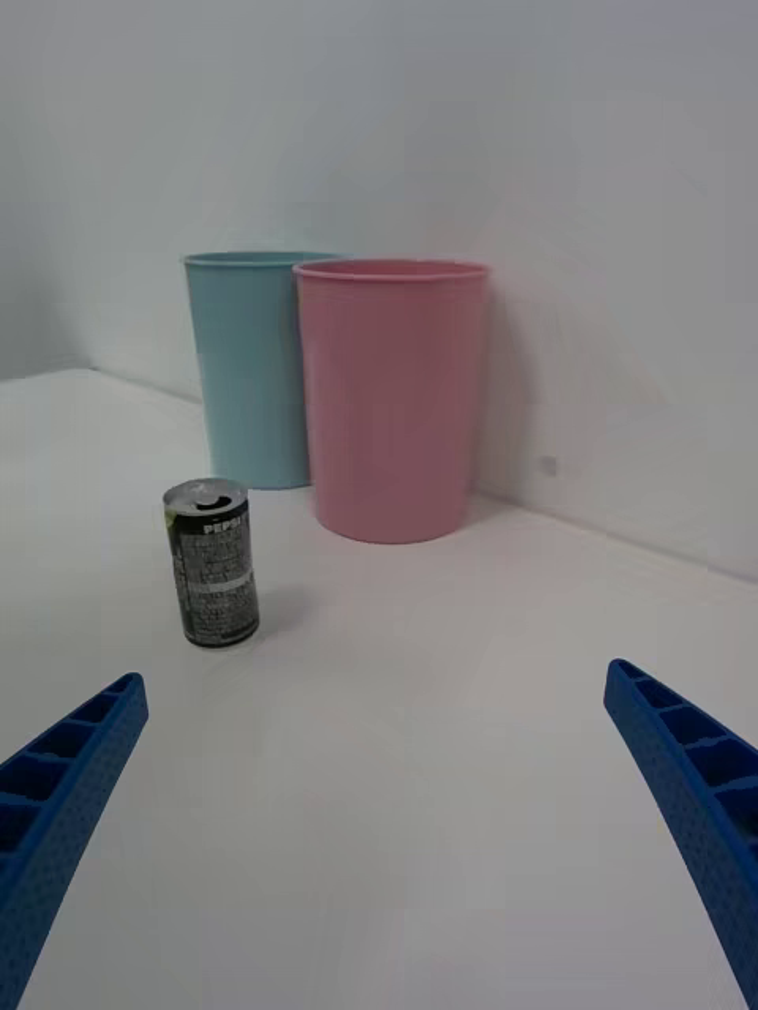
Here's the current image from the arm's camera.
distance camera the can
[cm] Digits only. 38.4
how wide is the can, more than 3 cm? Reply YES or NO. YES
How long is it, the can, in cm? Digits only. 11.1
